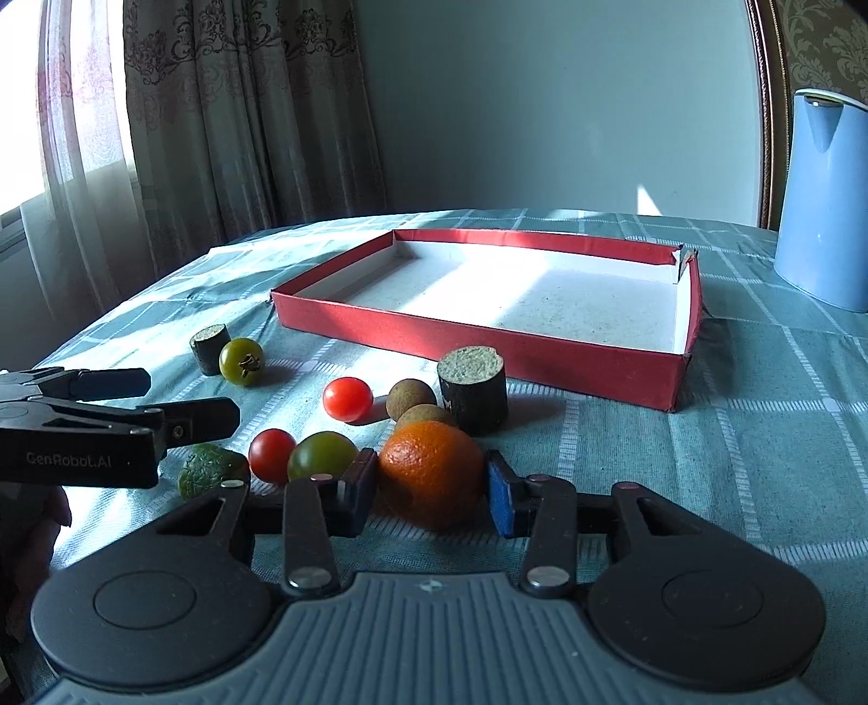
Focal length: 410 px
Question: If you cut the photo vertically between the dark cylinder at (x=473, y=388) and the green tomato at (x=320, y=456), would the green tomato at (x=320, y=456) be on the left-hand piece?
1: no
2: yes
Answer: 2

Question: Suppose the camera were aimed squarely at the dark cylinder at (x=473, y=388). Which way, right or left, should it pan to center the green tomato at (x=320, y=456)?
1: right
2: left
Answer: 2

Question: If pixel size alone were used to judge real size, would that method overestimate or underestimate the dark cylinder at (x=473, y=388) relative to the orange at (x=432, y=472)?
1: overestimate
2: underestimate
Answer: 2

